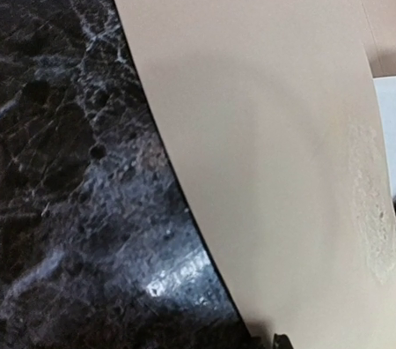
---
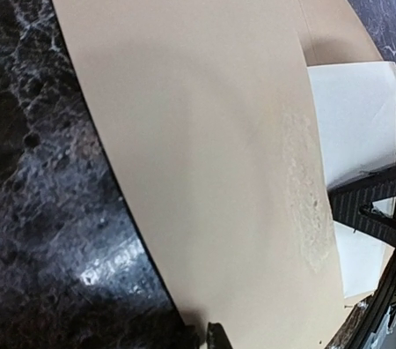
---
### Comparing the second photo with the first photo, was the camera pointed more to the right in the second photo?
yes

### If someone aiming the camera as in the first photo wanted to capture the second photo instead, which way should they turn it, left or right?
right

